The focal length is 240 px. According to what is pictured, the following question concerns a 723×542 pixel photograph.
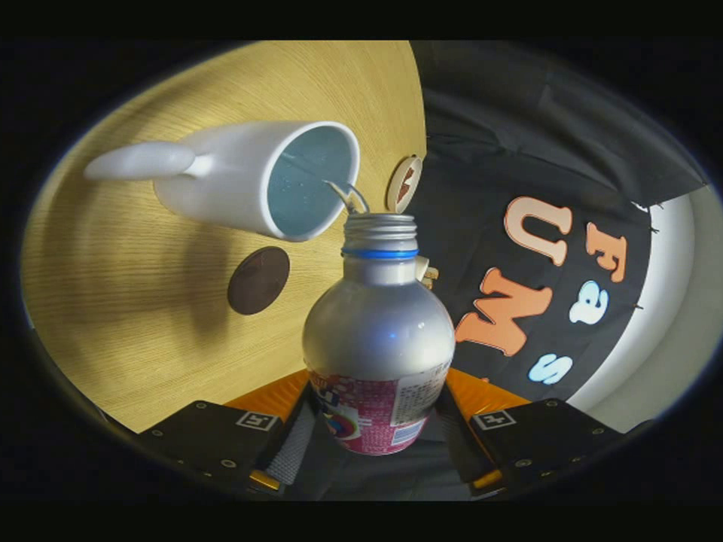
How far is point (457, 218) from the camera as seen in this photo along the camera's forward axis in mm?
800

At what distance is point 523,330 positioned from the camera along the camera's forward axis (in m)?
0.737

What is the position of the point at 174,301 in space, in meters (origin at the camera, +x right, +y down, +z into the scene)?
(-0.160, 0.029, 0.158)

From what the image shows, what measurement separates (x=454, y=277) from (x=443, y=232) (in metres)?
0.186

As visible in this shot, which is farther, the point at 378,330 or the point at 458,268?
the point at 458,268

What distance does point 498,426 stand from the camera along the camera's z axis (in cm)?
6.0

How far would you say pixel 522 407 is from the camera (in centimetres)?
6.7

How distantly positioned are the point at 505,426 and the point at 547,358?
3.286 ft

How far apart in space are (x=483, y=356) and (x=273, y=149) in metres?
0.940

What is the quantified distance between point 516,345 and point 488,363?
5.28 inches

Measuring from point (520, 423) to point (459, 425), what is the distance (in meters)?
0.027

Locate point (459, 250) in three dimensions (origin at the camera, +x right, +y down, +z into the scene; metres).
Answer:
(0.339, -0.084, 0.796)

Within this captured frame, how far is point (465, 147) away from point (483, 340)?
871 millimetres

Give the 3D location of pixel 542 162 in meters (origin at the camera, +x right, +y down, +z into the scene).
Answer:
(0.783, -0.551, 0.724)

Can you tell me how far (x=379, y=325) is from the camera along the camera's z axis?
8.9 centimetres

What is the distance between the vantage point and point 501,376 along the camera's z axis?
0.732 m

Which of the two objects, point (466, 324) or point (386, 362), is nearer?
point (386, 362)

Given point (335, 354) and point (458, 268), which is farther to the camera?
point (458, 268)

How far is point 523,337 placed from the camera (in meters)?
0.736

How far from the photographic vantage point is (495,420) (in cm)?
6.5

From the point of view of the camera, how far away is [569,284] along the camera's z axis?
702 millimetres
